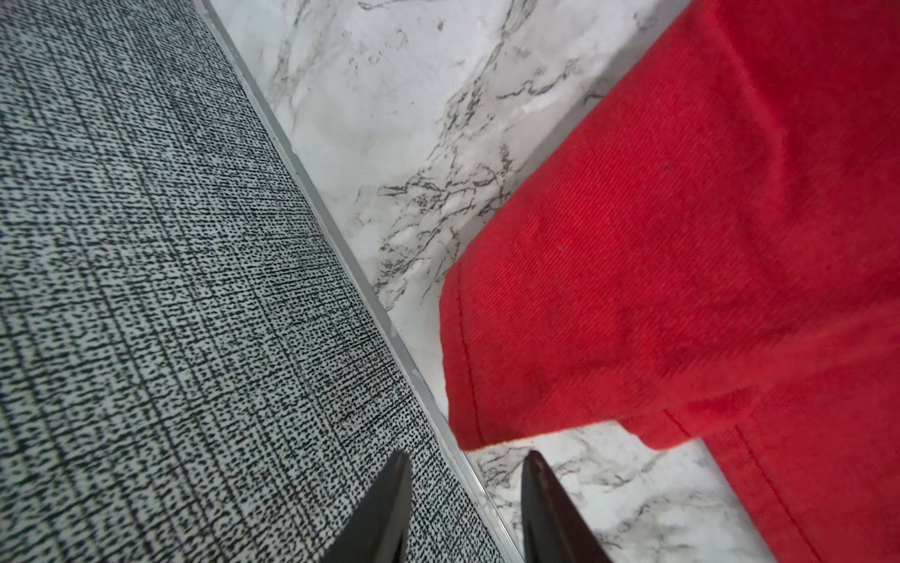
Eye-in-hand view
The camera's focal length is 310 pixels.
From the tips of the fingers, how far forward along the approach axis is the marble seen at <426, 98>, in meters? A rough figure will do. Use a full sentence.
To be level with the marble seen at <426, 98>, the gripper must still advance 0.12 m.

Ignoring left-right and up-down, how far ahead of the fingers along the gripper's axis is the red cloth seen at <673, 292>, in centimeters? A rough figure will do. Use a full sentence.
The approach depth from the fingertips to the red cloth seen at <673, 292> is about 2 cm.

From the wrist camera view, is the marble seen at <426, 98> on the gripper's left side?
yes

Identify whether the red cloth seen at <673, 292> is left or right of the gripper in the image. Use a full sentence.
To center on the red cloth seen at <673, 292>, the arm must translate right.

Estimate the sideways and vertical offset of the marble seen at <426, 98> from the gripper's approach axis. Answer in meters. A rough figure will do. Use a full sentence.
In the gripper's frame, pointing the fingers straight at the marble seen at <426, 98> calls for a shift of 0.02 m left and 0.10 m up.

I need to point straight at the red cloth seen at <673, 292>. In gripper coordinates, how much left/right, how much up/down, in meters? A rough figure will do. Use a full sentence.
Aligning the claw with the red cloth seen at <673, 292> in gripper coordinates takes 0.06 m right and 0.04 m up.

